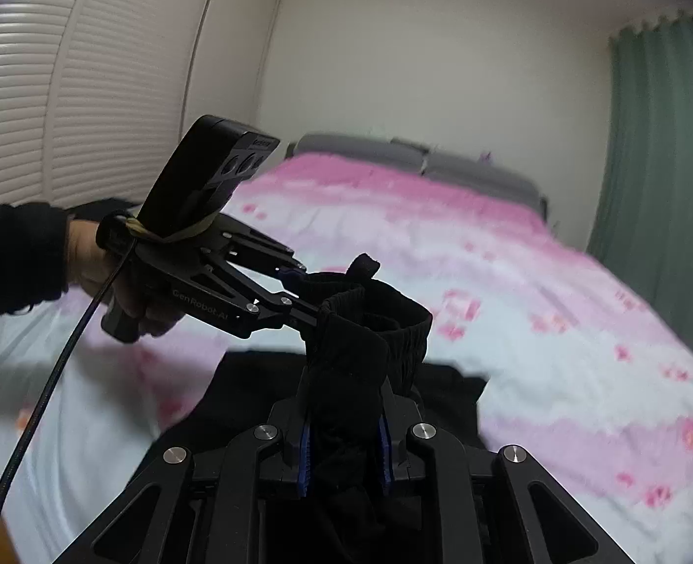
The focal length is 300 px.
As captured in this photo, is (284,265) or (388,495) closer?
(388,495)

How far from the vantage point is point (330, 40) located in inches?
75.36

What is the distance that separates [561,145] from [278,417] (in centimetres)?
272.1

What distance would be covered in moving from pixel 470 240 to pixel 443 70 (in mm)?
1911

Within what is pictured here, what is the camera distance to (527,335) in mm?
405

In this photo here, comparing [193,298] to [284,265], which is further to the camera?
[284,265]

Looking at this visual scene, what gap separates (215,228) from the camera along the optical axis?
0.663 feet

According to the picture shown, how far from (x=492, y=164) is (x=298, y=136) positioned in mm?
1550

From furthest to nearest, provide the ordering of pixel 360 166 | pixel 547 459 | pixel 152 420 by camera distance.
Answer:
pixel 360 166 → pixel 547 459 → pixel 152 420

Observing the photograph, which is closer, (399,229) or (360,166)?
(399,229)

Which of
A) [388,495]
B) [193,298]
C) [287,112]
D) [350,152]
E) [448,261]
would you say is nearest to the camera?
[388,495]

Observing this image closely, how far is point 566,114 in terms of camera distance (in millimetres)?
1704

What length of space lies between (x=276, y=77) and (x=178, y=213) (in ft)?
8.550

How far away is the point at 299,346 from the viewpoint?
0.354m

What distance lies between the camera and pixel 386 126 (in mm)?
2117

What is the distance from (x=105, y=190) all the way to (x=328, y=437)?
4.966 ft

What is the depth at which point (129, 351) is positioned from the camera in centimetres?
26.1

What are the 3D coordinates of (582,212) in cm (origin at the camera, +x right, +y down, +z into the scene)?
(199.0, -60.0, 194.8)

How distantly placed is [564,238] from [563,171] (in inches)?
22.32

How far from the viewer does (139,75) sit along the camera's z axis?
950 millimetres

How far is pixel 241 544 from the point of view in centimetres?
4.0

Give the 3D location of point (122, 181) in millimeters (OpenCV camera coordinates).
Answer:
(-1079, -499, 1121)

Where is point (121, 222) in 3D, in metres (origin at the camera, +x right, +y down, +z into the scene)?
(-0.136, -0.037, 0.146)
